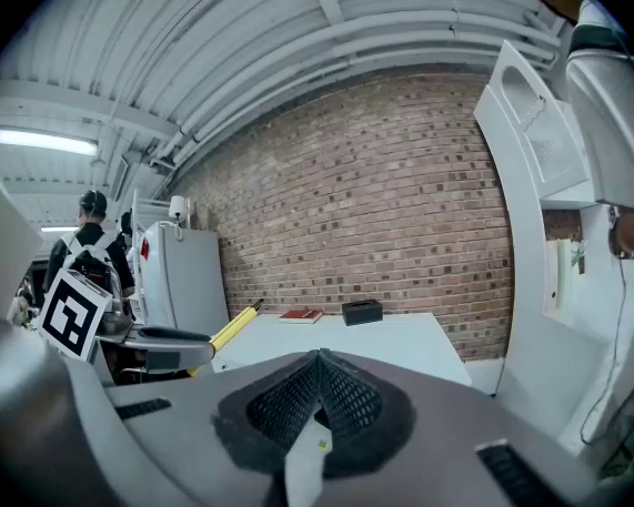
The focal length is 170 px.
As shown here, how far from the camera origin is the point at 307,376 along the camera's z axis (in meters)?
0.086

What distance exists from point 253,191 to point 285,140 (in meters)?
0.493

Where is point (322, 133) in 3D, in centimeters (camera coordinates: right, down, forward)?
(3.6, -87.7, 108.9)

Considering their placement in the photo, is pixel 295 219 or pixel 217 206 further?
pixel 217 206

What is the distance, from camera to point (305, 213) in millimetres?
1122

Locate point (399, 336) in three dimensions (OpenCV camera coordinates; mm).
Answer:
(335, 338, 593)

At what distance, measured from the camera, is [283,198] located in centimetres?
119.8

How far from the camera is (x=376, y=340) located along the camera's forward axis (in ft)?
1.992

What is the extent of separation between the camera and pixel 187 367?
0.129 meters

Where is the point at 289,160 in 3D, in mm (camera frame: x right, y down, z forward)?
(-213, -714, 1192)

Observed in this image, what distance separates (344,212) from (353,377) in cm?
101.1

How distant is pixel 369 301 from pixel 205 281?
4.100ft

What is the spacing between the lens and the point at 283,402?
2.48 inches

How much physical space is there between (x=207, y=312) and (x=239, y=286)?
34.2 cm

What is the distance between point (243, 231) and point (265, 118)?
1100 millimetres

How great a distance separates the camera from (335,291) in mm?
1027

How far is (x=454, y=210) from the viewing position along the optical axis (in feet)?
2.490

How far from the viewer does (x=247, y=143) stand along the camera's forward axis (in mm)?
1400

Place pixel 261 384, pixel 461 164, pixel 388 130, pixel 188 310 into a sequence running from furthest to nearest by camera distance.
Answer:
pixel 188 310, pixel 388 130, pixel 461 164, pixel 261 384

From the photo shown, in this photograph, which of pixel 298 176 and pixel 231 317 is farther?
pixel 231 317

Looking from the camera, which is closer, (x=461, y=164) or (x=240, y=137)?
(x=461, y=164)

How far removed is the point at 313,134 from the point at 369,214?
2.474 ft

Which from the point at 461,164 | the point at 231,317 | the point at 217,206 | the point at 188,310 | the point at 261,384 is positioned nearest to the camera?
the point at 261,384
